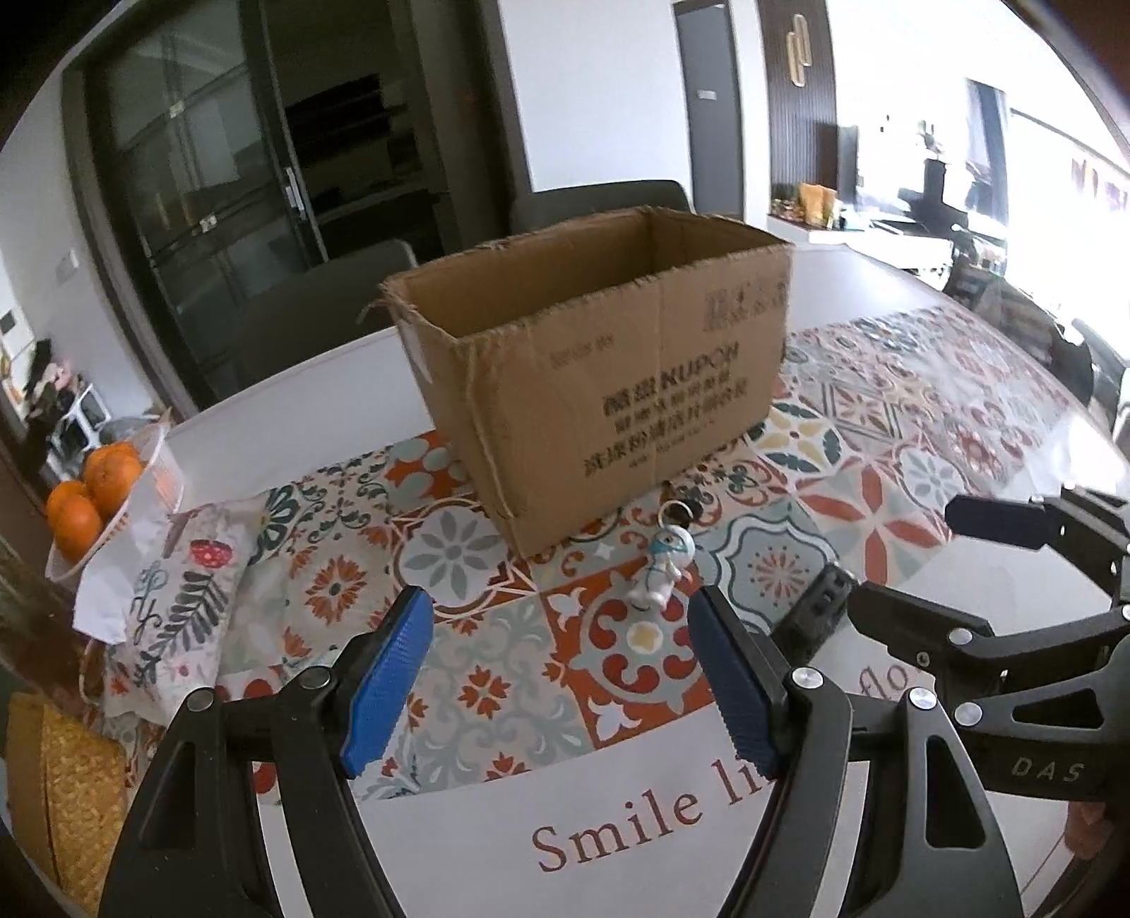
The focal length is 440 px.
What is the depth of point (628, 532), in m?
0.275
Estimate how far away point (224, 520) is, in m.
0.276
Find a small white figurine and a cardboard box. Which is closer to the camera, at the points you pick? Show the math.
Small white figurine: pixel (672, 546), depth ≈ 23.3 cm
Cardboard box: pixel (586, 358), depth ≈ 19.4 cm
Depths: 19.4 < 23.3
Closer: cardboard box
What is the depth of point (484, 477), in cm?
22.1
